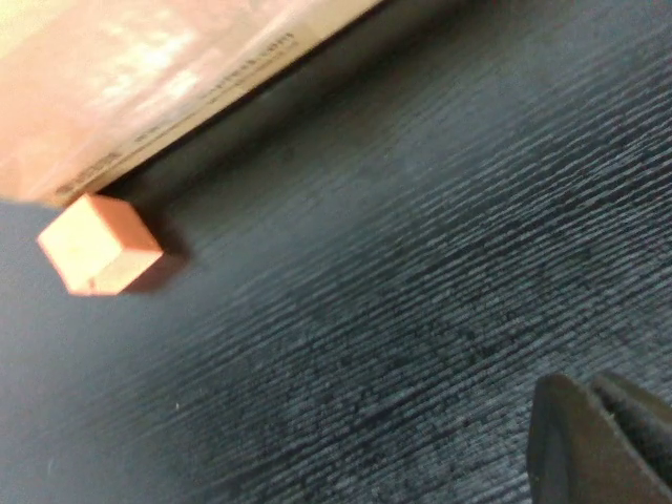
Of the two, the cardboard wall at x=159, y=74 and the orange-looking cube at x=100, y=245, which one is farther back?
the orange-looking cube

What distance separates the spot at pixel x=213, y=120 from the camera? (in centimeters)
roughly 33.4 centimeters

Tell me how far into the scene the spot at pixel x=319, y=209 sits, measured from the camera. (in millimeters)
roughly 314 millimeters

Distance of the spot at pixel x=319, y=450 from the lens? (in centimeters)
roughly 30.5 centimeters

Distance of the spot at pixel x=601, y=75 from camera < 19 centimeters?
no

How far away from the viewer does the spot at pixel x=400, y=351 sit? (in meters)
roughly 0.297 meters

